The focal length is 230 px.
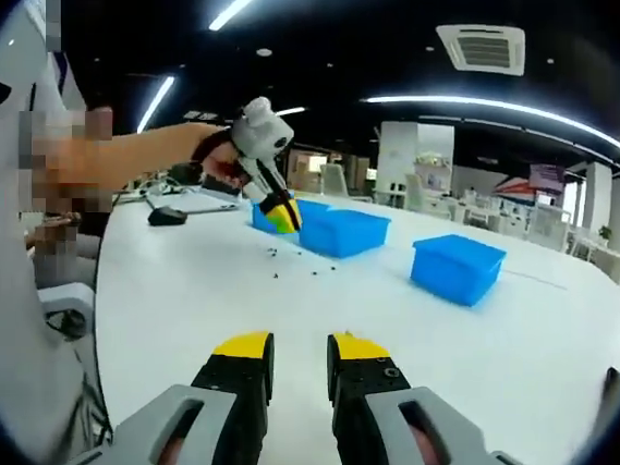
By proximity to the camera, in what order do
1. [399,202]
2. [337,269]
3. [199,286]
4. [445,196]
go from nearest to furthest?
[199,286], [337,269], [445,196], [399,202]

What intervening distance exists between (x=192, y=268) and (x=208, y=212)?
1.255 ft

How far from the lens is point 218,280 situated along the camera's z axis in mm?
260

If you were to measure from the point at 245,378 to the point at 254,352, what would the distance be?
18 millimetres

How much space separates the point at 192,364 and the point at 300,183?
475.0 cm

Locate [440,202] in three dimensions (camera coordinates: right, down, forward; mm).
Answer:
(1800, -405, 2777)

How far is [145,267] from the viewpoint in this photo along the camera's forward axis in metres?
0.254

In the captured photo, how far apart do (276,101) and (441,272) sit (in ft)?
16.251

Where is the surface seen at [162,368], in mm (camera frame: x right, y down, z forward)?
(-103, 99, 117)

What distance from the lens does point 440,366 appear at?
0.145 metres

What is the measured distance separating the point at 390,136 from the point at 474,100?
2.310 metres

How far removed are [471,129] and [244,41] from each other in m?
4.850

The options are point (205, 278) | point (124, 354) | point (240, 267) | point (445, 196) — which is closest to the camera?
point (124, 354)

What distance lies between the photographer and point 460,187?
4403 mm

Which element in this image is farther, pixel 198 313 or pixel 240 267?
pixel 240 267

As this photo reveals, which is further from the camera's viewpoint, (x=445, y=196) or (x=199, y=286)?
(x=445, y=196)

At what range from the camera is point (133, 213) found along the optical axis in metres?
0.526

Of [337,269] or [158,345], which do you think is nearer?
[158,345]

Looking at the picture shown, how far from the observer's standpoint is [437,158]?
3440mm

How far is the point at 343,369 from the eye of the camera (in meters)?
0.076

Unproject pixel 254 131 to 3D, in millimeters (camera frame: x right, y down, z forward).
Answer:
(-78, -144, 297)

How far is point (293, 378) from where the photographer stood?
137 mm

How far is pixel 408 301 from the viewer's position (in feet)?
0.828
